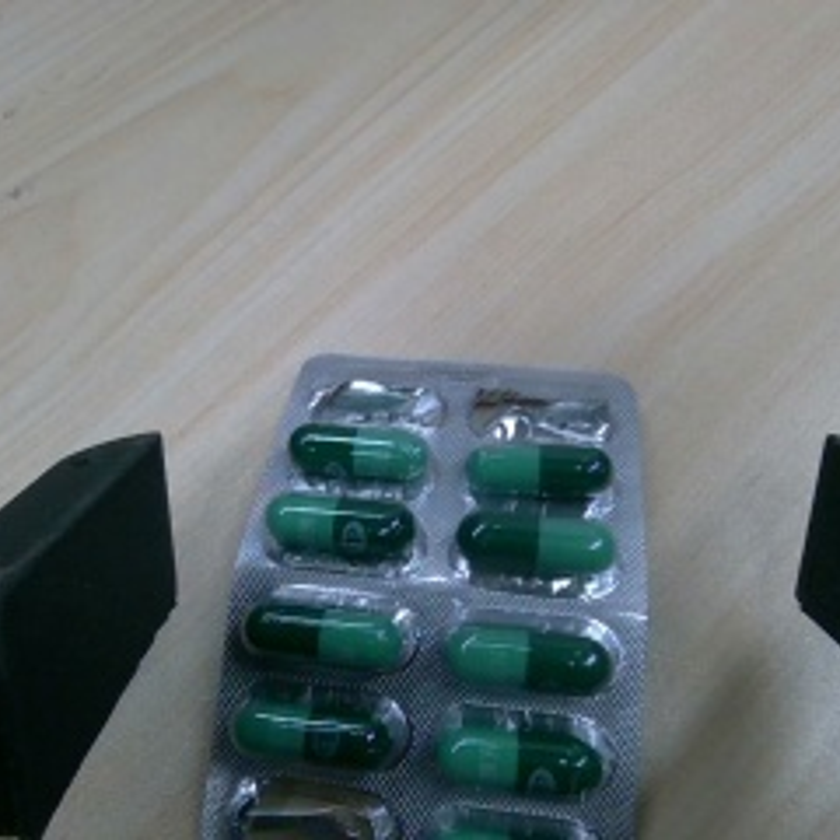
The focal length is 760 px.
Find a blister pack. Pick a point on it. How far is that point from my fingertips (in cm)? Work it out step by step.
Where the fingertips would meet: pixel (488, 463), depth ≈ 11.2 cm
Blister pack: pixel (432, 691), depth ≈ 10.4 cm
Ahead = object depth − fingertip depth = 10.4 − 11.2 = -0.8 cm
Right of the fingertips ≈ -0.9 cm
Down from the fingertips ≈ 3.1 cm
Straight-line distance = √(ahead² + right² + down²) = √((-0.8)² + (-0.9)² + 3.1²) = 3.3 cm
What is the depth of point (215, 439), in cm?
13.3
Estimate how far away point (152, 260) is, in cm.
15.1
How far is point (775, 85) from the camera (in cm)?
15.8
